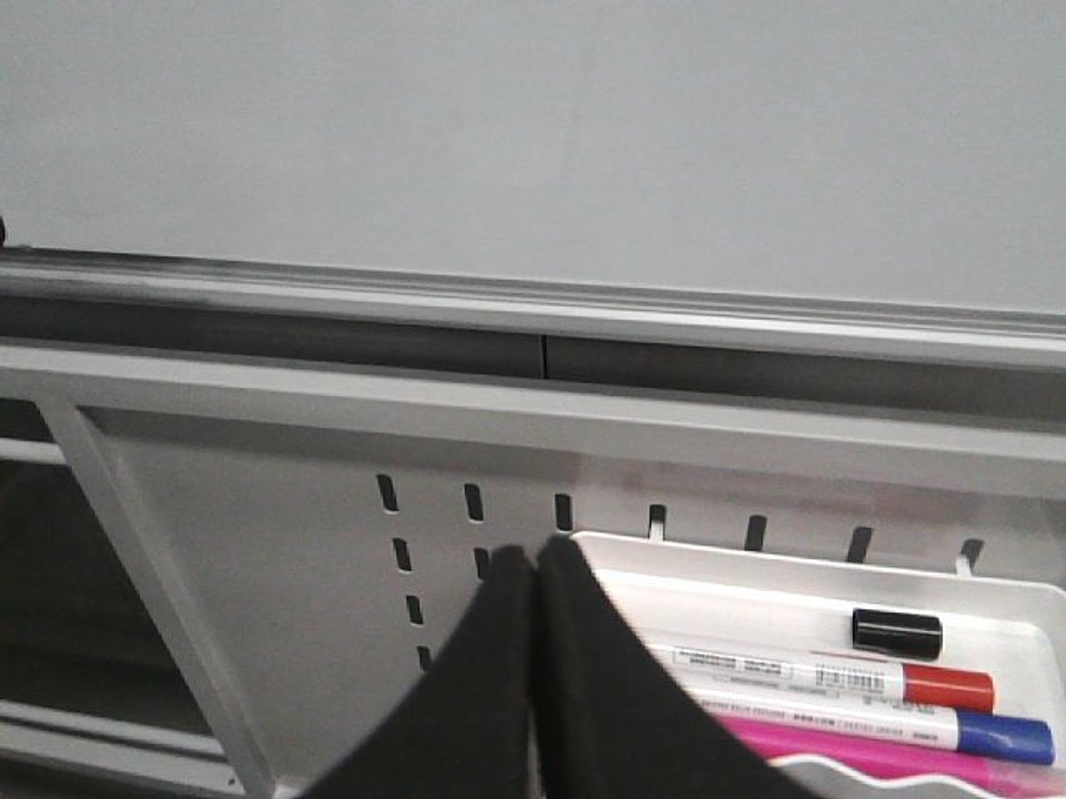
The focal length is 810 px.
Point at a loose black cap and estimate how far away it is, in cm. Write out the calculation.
Pixel: (898, 631)
Opposite edges: (894, 656), (899, 613)
Size in the image = √((899 − 894)² + (656 − 613)²) = 43 px
Actual size ≈ 1.7 cm
Distance = focal length × actual size / size in the image = 810 × 1.7 / 43 = 32.0 cm
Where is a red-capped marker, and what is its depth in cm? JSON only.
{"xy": [833, 676], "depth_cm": 31.4}
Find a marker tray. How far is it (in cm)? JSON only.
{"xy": [717, 563], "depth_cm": 34.7}
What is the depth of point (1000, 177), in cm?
22.5
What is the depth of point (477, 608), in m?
0.092
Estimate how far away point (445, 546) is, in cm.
37.9
